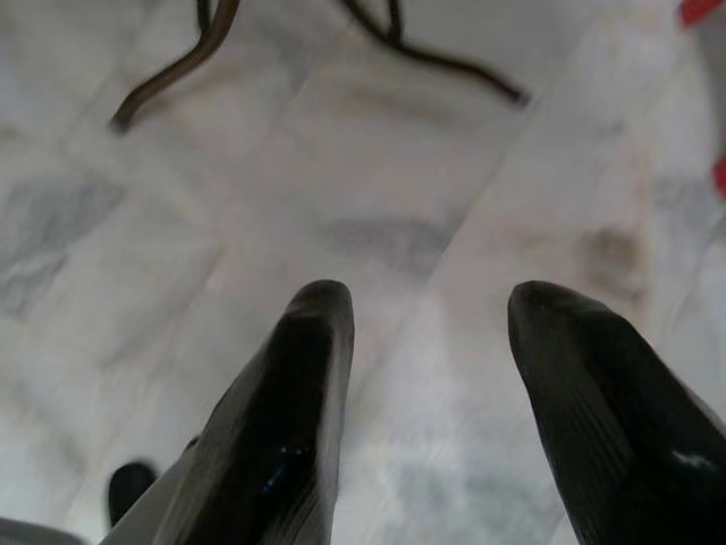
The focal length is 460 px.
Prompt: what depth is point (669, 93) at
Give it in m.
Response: About 0.773 m.

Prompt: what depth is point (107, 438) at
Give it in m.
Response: About 0.626 m.

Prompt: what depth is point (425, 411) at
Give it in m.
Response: About 0.627 m.

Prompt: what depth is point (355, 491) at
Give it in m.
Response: About 0.610 m.

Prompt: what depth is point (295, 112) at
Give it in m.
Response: About 0.760 m.

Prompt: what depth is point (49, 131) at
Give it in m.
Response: About 0.772 m.

